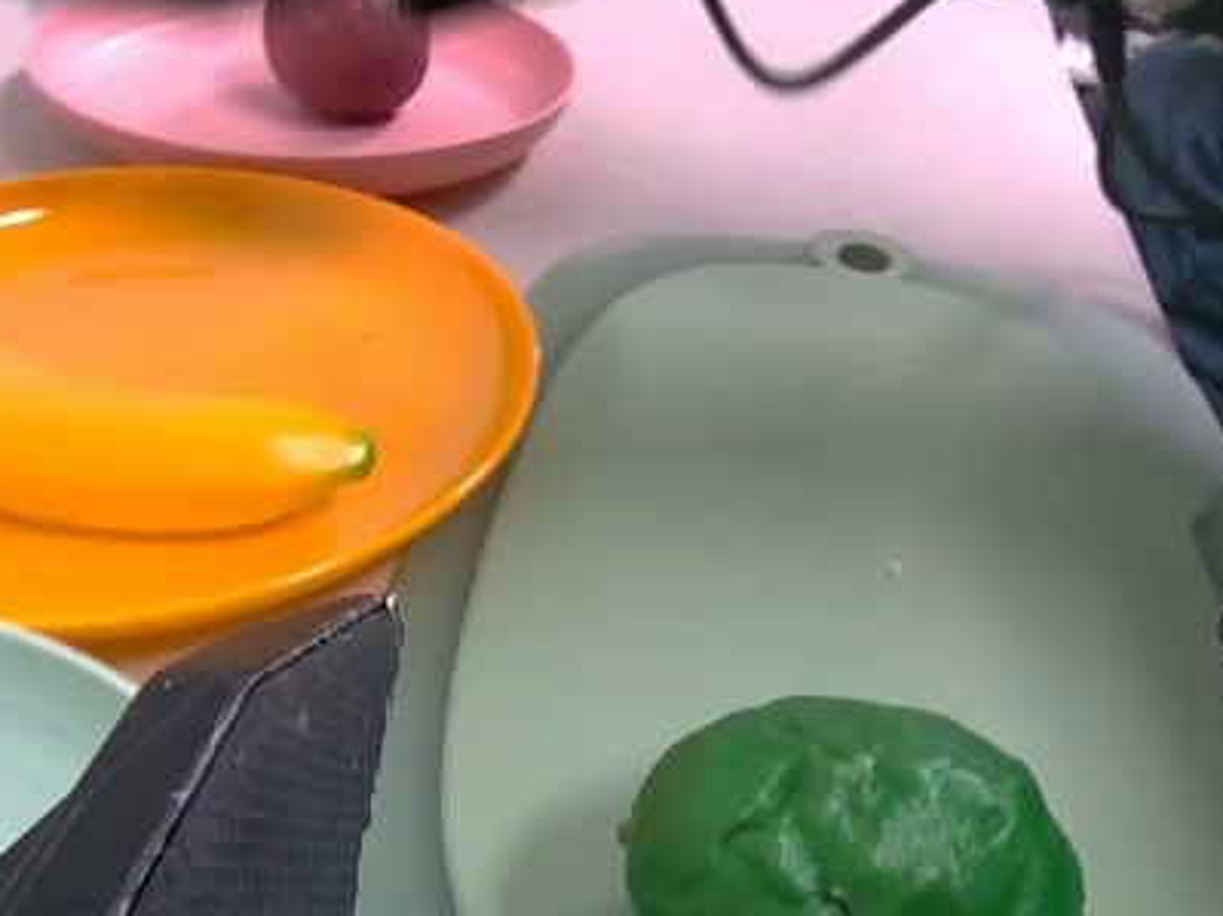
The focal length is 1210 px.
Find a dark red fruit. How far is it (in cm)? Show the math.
Pixel: (344, 41)
Edge pixels: (265, 45), (430, 45)
Apparent span = 430 - 265 = 165 px
True span ≈ 5.8 cm
Distance = focal length × true span / apparent span = 1210 × 5.8 / 165 = 42.5 cm
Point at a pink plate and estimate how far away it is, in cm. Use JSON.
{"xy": [188, 87], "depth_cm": 45.1}
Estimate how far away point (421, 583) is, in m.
0.258
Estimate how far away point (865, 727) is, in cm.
18.0
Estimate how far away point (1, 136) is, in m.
0.408
